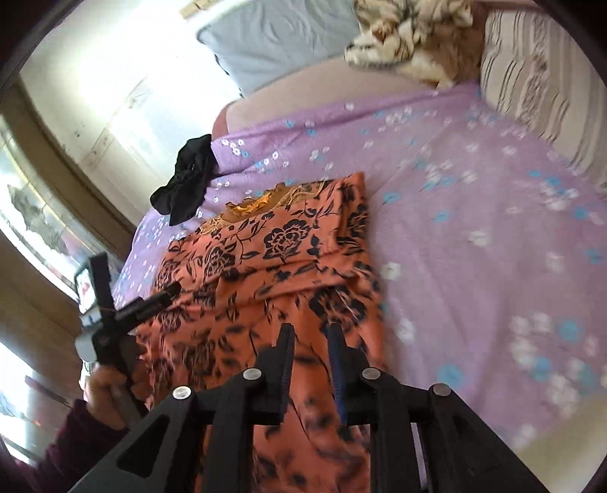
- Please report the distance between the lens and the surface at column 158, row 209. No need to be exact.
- about 667 millimeters
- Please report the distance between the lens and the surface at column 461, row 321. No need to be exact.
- about 172 millimeters
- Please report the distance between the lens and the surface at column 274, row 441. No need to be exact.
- about 169 millimeters
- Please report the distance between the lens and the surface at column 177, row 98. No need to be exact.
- about 675 millimeters
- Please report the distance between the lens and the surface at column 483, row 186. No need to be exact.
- about 238 millimeters
